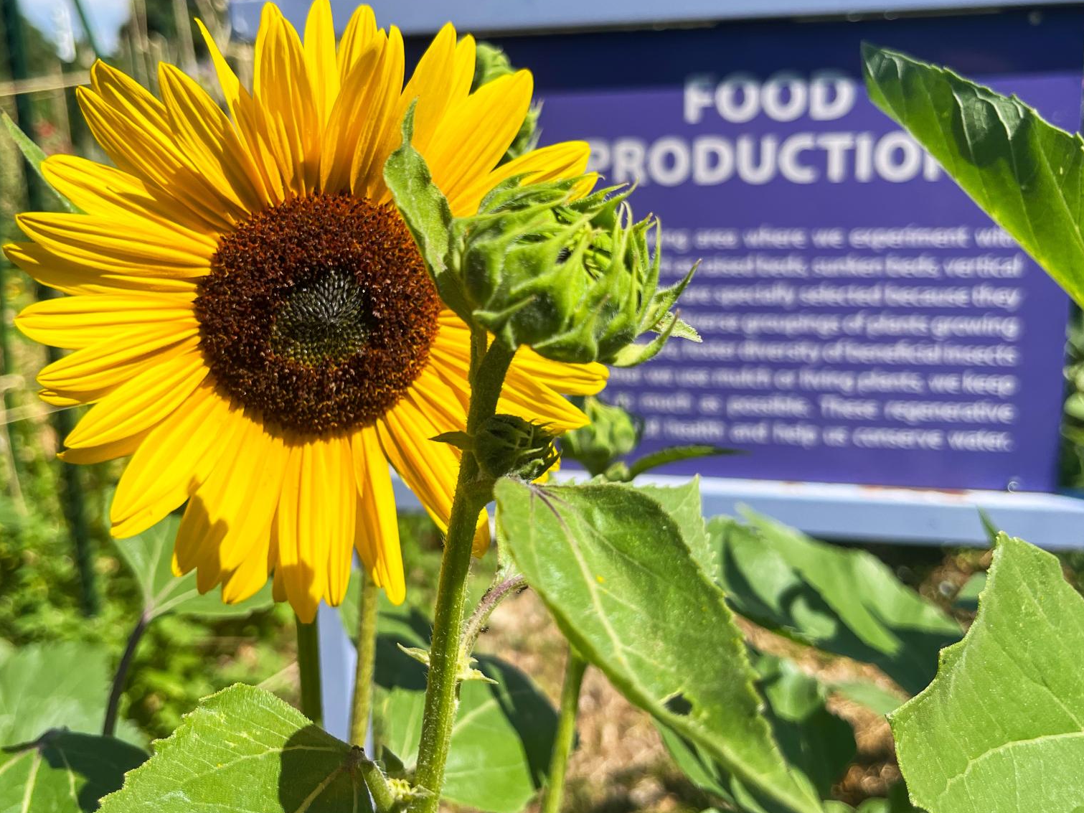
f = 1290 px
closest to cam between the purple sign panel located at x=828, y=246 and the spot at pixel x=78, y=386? the spot at pixel x=78, y=386
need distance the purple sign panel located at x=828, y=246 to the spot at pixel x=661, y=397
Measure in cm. 29 centimeters
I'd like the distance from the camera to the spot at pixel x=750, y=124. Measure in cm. 158 centimeters
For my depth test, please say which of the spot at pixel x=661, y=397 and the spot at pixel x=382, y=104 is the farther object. the spot at pixel x=661, y=397
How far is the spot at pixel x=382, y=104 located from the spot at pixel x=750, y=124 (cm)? 93 centimeters
